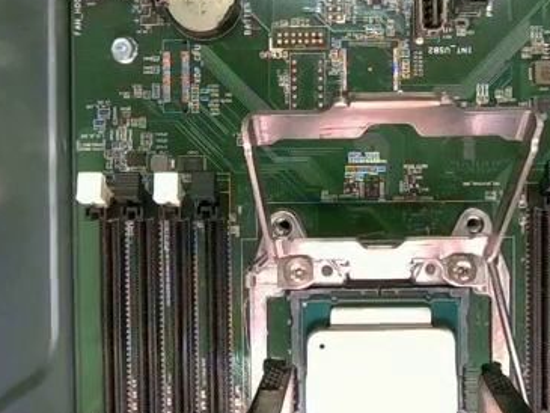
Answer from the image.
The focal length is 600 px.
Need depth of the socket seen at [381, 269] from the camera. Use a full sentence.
The photo places the socket seen at [381, 269] at a depth of 6.7 inches.
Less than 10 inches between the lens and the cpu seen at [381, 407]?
Yes
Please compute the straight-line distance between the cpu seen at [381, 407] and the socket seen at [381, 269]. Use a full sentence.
The straight-line distance between the cpu seen at [381, 407] and the socket seen at [381, 269] is 1.6 inches.
